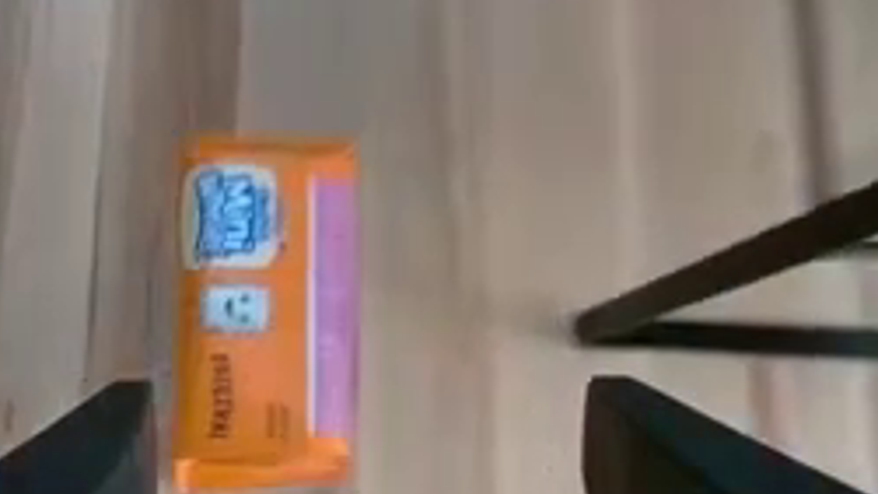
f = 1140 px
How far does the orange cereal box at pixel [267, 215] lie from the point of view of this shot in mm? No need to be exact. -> Approximately 243 mm
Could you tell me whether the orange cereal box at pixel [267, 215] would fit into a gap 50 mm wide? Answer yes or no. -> Yes
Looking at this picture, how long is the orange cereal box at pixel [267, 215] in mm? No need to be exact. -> Approximately 73 mm
